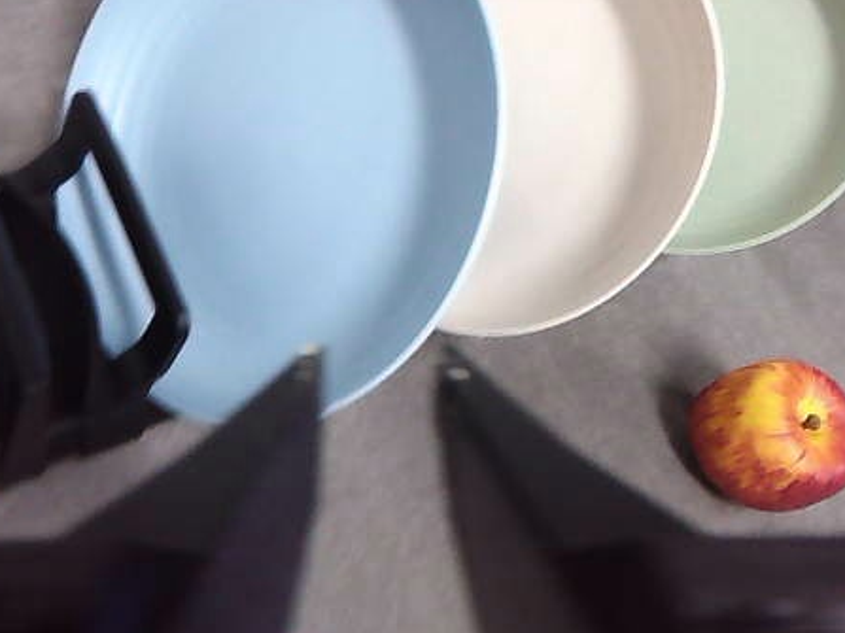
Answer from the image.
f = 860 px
[request] which one closer to gripper, the blue plate @ (288, 67) or the green plate @ (802, 2)?
A) the green plate B) the blue plate
[reply] B
[request] To aim at the apple @ (776, 427), where should the TCP go, across and up or down?
A) left: 19 centimetres / down: 17 centimetres B) right: 19 centimetres / up: 17 centimetres C) right: 19 centimetres / down: 17 centimetres D) left: 19 centimetres / up: 17 centimetres
[reply] C
